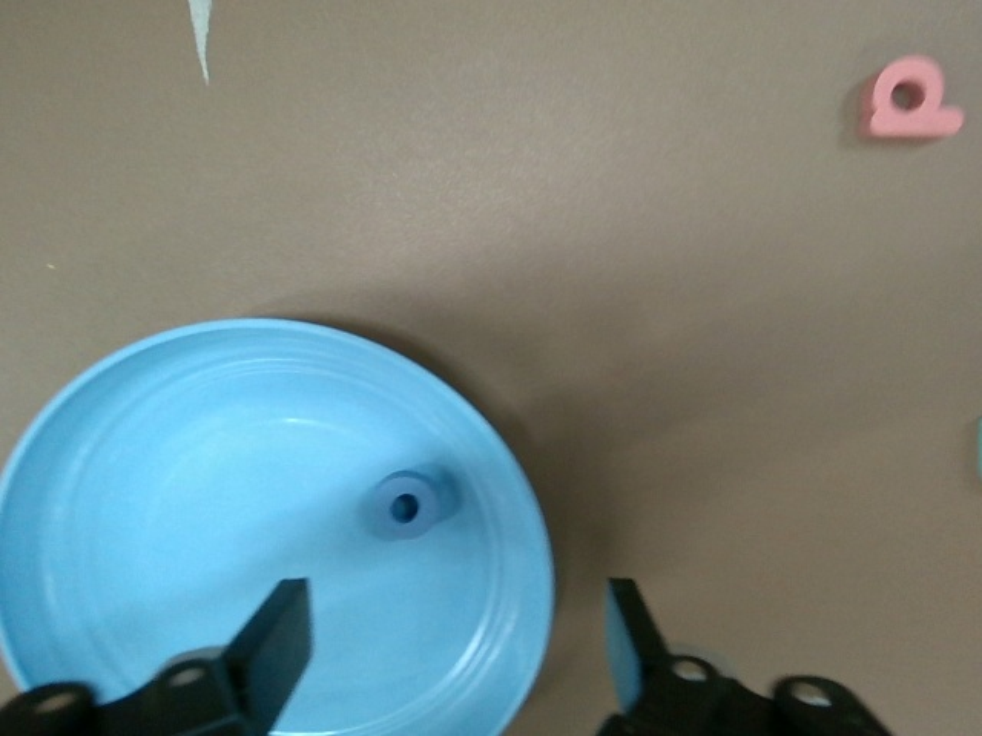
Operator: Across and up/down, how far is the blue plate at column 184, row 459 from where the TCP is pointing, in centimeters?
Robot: left by 10.6 and up by 2.6
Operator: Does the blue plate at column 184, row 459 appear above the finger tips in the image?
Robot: yes
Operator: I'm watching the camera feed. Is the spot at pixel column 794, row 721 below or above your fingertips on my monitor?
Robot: below
